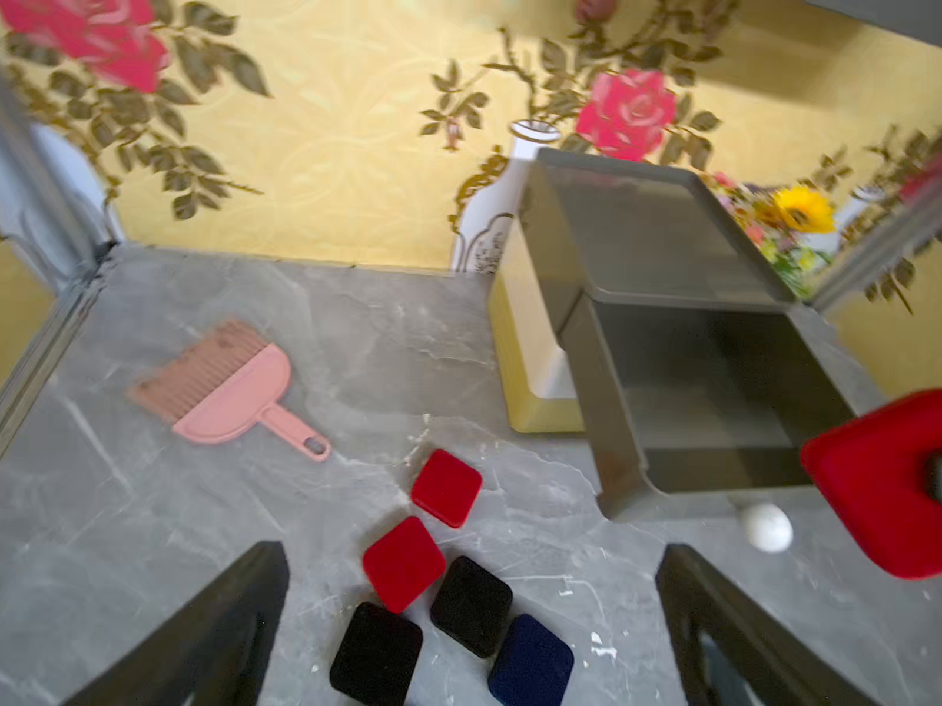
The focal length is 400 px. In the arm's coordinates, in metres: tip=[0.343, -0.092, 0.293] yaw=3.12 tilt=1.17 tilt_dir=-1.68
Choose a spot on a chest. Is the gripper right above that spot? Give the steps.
Chest: pixel (648, 245)
Where the gripper would land: (389, 650)
Gap right in the picture ≈ 0.184 m
Gap up in the picture ≈ 0.266 m
Picture right, in the arm's axes = (cos(yaw), sin(yaw)) = (cos(3.12), sin(3.12)) = (-1.000, 0.022)
Picture up, in the arm's axes = (-sin(yaw), cos(yaw)) = (-0.022, -1.000)
Move = gap right * picture right + gap up * picture up = 0.184 * (-1.000, 0.022) + 0.266 * (-0.022, -1.000) = (-0.190, -0.262) m
New position = tip + move = (0.343, -0.092) + (-0.190, -0.262) = (0.153, -0.354) m
Length of the move = sqrt((-0.190)^2 + (-0.262)^2) = 0.324 m
Lined up (within 0.02 m)? 0.324 >= 0.02, so no
